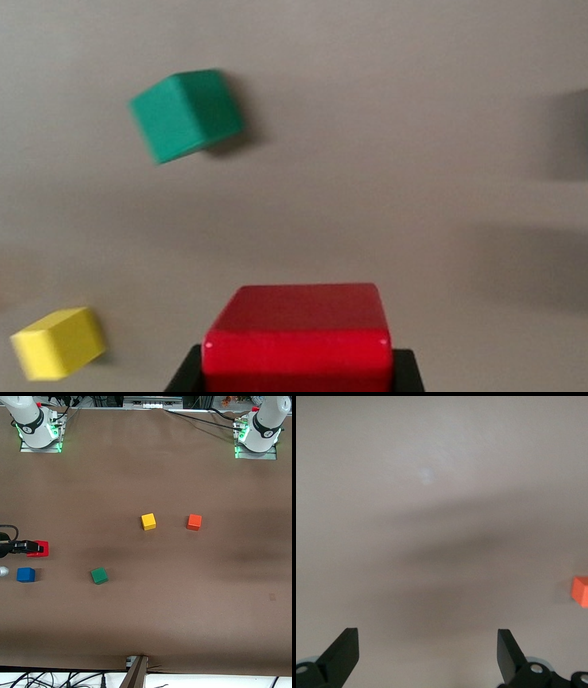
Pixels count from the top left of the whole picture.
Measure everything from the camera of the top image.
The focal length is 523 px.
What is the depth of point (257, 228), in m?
0.41
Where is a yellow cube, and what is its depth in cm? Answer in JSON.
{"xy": [60, 342], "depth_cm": 49.1}
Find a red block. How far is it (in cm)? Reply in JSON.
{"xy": [297, 387], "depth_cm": 13.7}
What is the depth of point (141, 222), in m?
0.46
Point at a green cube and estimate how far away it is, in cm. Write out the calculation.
Location: (186, 114)
Opposite edges: (141, 132), (232, 94)
Span in pixels = sqrt((232 - 141)^2 + (132 - 94)^2) = 99 px
Physical span: about 7.0 cm
Distance = focal length * physical span / span in pixels = 523 * 7.0 / 99 = 37.0 cm
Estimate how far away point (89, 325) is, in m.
0.52
